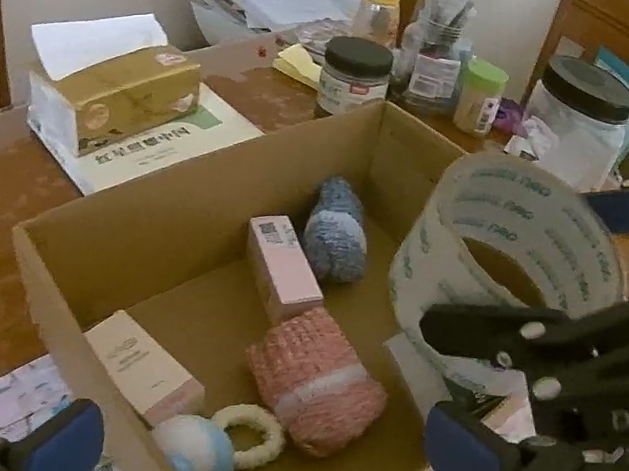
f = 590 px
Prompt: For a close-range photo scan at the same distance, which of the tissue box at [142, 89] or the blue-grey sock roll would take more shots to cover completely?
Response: the tissue box

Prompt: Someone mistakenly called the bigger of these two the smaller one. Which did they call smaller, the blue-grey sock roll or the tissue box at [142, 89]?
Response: the tissue box

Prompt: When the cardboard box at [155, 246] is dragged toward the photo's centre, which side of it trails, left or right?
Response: left

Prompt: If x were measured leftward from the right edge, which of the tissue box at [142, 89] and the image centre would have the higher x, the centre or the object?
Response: the object

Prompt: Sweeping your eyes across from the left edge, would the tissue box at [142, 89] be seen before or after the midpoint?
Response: before

